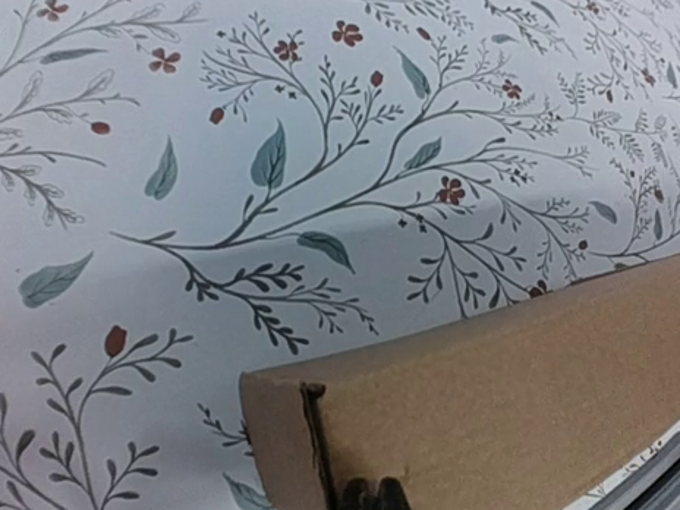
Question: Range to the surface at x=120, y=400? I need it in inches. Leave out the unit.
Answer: 6.5

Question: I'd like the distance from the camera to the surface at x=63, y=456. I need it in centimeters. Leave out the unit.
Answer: 15.1

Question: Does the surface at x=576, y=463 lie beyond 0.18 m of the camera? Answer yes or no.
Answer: no

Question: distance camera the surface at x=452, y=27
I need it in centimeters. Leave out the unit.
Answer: 26.6

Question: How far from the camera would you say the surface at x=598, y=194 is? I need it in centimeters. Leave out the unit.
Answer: 27.8

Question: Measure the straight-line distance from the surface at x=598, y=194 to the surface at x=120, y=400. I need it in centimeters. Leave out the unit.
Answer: 27.9

